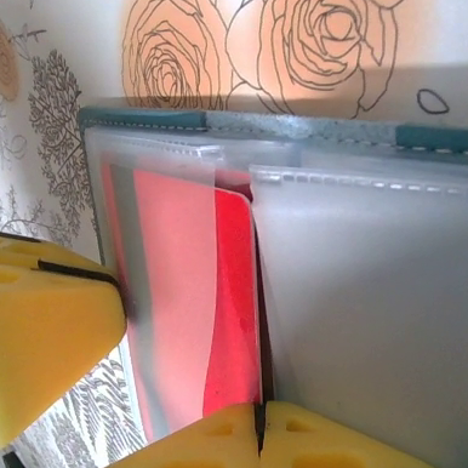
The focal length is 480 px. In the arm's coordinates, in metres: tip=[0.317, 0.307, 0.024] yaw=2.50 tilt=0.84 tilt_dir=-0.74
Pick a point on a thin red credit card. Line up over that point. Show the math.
Thin red credit card: at (232, 307)
Where the gripper would land: (298, 400)
Gap right in the picture: about -0.006 m
Gap up in the picture: about 0.024 m
Picture right, in the arm's axes = (cos(yaw), sin(yaw)) = (cos(2.50), sin(2.50)) = (-0.801, 0.598)
Picture up, in the arm's axes = (-sin(yaw), cos(yaw)) = (-0.598, -0.801)
Move = gap right * picture right + gap up * picture up = -0.006 * (-0.801, 0.598) + 0.024 * (-0.598, -0.801) = (-0.010, -0.023) m
New position = tip + move = (0.317, 0.307) + (-0.010, -0.023) = (0.307, 0.284) m
Distance to move = sqrt((-0.010)^2 + (-0.023)^2) = 0.025 m
Lined up already (within 0.02 m)? 0.025 >= 0.02, so no
